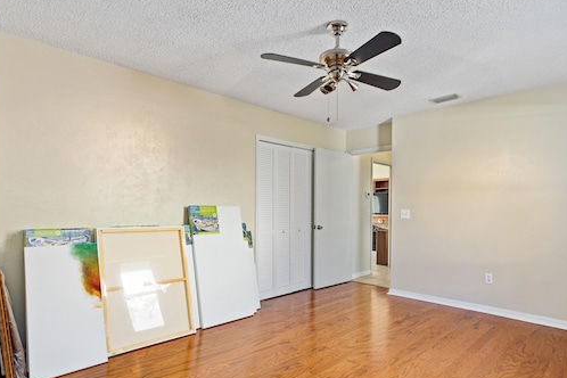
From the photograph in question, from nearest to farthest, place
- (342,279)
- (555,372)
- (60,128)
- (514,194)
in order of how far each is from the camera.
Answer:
(555,372) < (60,128) < (514,194) < (342,279)

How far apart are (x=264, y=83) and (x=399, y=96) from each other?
1587 millimetres

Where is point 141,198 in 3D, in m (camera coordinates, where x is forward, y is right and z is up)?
(3.39, -1.41, -0.11)

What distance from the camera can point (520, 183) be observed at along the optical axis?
12.0 ft

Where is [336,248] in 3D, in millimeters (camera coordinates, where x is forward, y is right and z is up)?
(5277, 862, -974)

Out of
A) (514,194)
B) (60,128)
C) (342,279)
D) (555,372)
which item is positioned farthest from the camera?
(342,279)

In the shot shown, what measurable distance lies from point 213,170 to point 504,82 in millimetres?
3302

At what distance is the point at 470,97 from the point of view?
154 inches

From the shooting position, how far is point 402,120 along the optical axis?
15.5 feet

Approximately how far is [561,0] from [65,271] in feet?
13.1

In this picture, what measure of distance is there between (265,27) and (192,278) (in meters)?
2.47

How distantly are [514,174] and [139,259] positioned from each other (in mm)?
4115

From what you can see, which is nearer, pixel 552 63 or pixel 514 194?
pixel 552 63

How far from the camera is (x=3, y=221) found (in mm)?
2662

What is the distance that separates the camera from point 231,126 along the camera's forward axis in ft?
13.7

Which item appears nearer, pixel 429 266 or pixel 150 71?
pixel 150 71

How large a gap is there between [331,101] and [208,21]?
6.72 feet

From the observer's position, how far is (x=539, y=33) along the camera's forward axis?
8.14ft

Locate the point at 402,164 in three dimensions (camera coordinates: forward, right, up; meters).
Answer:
(4.68, 1.70, 0.34)

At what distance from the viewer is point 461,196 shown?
410cm

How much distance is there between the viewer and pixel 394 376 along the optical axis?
2.34 m

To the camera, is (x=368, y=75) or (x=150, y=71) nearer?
(x=368, y=75)

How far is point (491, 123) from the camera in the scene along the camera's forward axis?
390 centimetres
